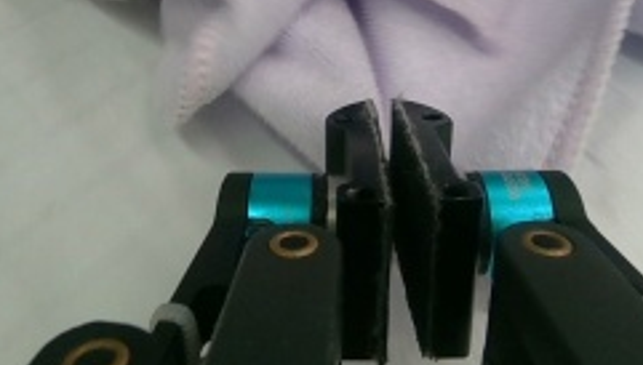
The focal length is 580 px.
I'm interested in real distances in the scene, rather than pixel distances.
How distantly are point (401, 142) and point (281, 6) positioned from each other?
0.186 ft

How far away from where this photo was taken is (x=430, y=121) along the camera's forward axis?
0.309ft

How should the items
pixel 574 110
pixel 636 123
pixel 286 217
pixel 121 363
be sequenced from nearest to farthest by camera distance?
pixel 121 363, pixel 286 217, pixel 574 110, pixel 636 123

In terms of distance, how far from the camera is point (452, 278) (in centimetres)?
8.0

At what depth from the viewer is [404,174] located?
3.57 inches

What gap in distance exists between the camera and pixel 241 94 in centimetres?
14.4

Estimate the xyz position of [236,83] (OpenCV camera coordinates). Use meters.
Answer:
(-0.021, -0.025, 0.144)

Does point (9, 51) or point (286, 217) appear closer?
point (286, 217)

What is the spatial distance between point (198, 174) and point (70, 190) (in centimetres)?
3.0

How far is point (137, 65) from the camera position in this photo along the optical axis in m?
0.158

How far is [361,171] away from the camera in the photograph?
0.085 m

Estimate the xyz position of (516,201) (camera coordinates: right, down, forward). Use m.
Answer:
(0.027, 0.002, 0.082)

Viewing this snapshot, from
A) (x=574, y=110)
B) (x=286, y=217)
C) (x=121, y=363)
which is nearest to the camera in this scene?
(x=121, y=363)

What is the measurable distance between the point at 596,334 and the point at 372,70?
0.098 metres

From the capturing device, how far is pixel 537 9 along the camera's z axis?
0.495 feet

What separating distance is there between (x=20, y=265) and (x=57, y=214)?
14 millimetres

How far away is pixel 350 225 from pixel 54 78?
4.43 inches

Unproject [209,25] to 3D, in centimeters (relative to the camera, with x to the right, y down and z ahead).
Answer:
(-2.5, -3.6, 12.9)

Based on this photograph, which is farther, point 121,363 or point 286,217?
point 286,217

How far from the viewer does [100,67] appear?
0.516ft

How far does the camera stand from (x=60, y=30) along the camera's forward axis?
0.537ft

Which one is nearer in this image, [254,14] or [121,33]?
[254,14]

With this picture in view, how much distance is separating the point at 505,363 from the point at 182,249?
0.264ft
